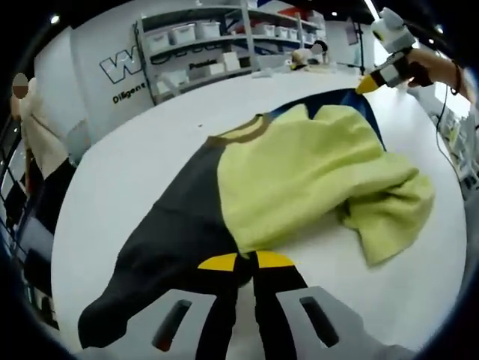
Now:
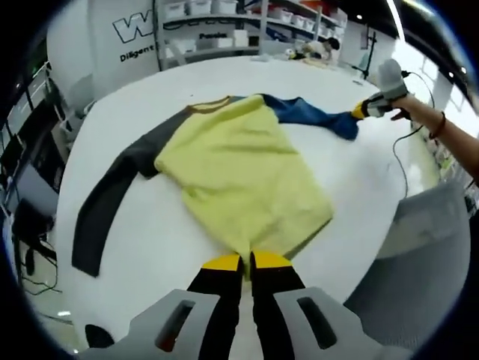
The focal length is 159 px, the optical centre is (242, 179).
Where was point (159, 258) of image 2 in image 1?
out of view
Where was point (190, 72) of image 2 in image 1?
[191, 100]
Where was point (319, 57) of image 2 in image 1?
[316, 63]
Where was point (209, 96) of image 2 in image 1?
[226, 124]
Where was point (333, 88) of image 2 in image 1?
hidden
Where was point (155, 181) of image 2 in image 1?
hidden
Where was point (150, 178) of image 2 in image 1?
hidden
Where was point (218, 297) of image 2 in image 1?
on the gripper
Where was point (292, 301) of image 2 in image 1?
on the gripper
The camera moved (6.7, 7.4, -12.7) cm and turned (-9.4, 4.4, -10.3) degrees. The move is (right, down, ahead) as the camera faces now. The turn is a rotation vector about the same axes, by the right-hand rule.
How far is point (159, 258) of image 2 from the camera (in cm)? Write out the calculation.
Match in image 1: out of view, so can't triangulate
Estimated depth ≈ 16.2 cm
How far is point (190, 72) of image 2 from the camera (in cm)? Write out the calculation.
Match in image 1: (191, 100)
Lens distortion: too large to triangulate
Estimated depth ≈ 62.1 cm
